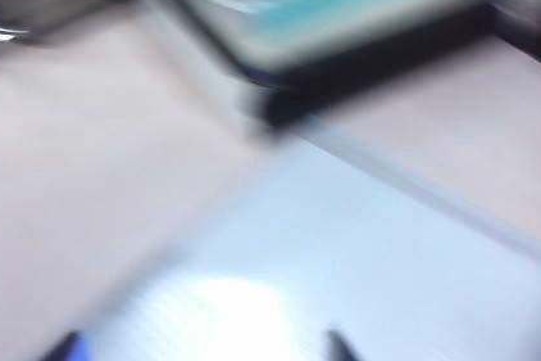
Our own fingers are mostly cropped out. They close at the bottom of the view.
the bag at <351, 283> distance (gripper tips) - 29.6 centimetres
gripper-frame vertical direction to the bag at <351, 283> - down
